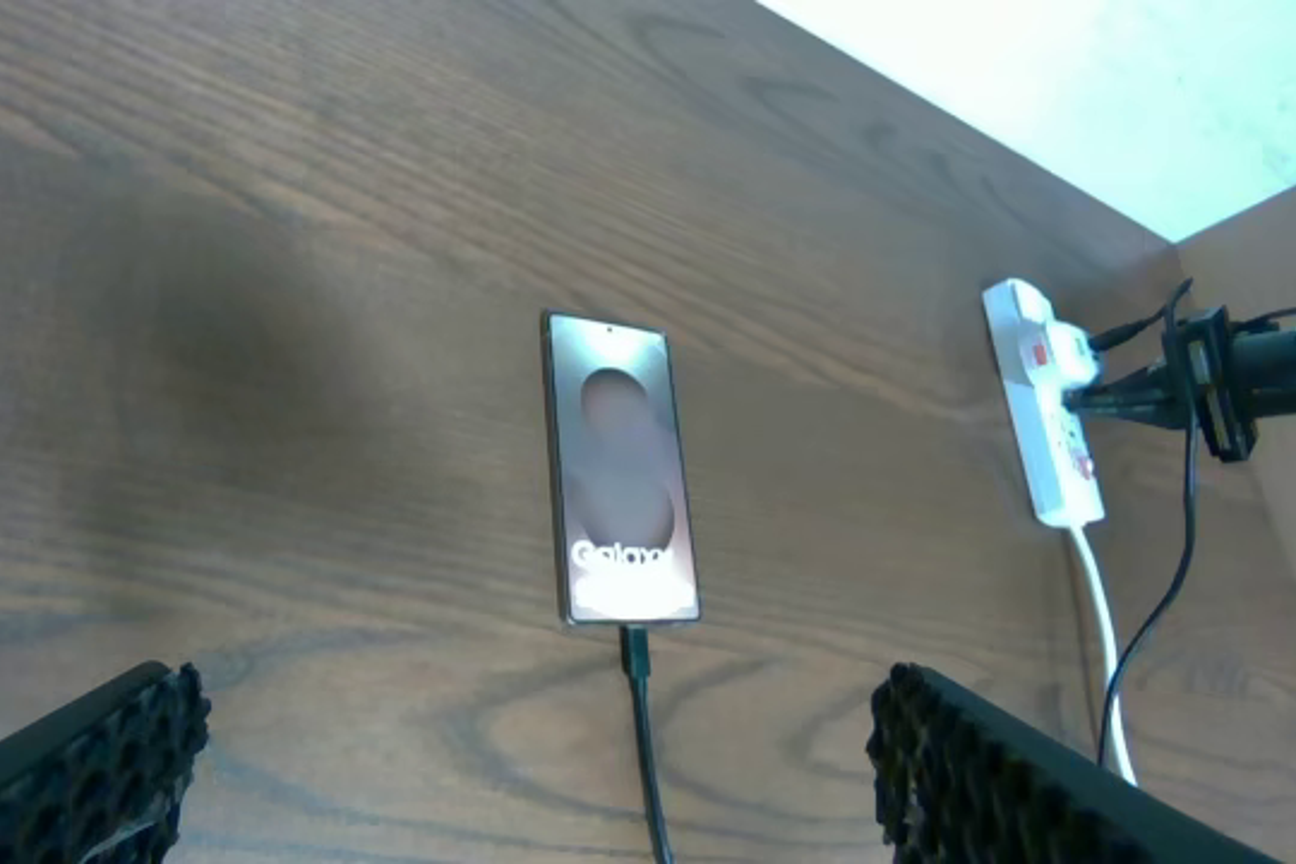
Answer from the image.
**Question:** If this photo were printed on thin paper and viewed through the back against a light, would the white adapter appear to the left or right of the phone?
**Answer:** left

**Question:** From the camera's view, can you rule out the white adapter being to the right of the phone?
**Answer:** no

